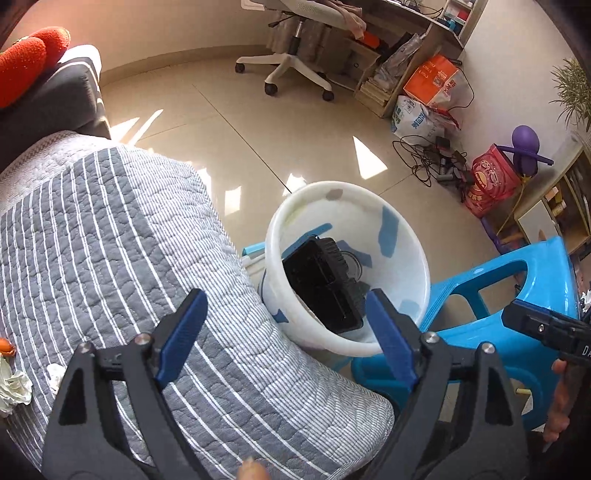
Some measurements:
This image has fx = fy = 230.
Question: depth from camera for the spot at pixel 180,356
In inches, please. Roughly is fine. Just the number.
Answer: 3

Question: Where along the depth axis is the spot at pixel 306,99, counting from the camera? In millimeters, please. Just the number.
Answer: 999

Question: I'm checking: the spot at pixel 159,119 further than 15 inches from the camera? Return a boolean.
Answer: true

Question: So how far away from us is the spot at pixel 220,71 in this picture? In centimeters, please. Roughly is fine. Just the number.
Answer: 100

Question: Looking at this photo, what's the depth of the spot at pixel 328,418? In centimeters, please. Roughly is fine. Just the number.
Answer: 15

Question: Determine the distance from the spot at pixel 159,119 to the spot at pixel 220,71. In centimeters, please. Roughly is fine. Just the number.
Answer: 57

